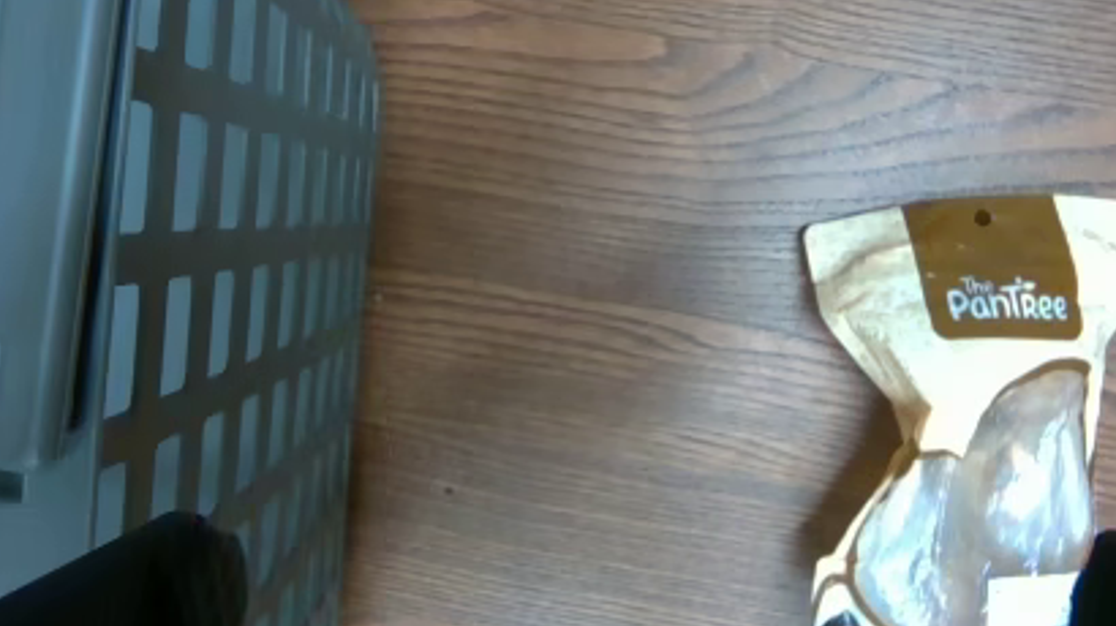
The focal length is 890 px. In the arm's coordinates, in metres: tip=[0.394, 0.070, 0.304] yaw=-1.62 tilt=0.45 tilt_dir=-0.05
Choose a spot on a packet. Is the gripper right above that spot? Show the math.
Packet: at (978, 289)
Spot straight below the gripper: (649, 323)
Offset right in the image ≈ 0.139 m
Offset up in the image ≈ 0.018 m
Image right, in the arm's axes = (cos(yaw), sin(yaw)) = (cos(-1.62), sin(-1.62)) = (-0.049, -0.999)
Image up, in the arm's axes = (-sin(yaw), cos(yaw)) = (0.999, -0.049)
Move = offset right × image right + offset up × image up = 0.139 × (-0.049, -0.999) + 0.018 × (0.999, -0.049) = (0.011, -0.140) m
Target = tip + move = (0.394, 0.070) + (0.011, -0.140) = (0.405, -0.070) m
Distance to move = √(0.011² + (-0.140)²) = 0.140 m
Lined up (within 0.02 m)? 0.140 ≥ 0.02, so no
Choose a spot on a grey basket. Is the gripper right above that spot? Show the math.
Grey basket: at (77, 77)
Spot straight below the gripper: (649, 323)
Offset right in the image ≈ -0.094 m
Offset up in the image ≈ 0.062 m
Image right, in the arm's axes = (cos(yaw), sin(yaw)) = (cos(-1.62), sin(-1.62)) = (-0.049, -0.999)
Image up, in the arm's axes = (-sin(yaw), cos(yaw)) = (0.999, -0.049)
Move = offset right × image right + offset up × image up = -0.094 × (-0.049, -0.999) + 0.062 × (0.999, -0.049) = (0.067, 0.091) m
Target = tip + move = (0.394, 0.070) + (0.067, 0.091) = (0.461, 0.161) m
Distance to move = √(0.067² + 0.091²) = 0.113 m
Lined up (within 0.02 m)? 0.113 ≥ 0.02, so no
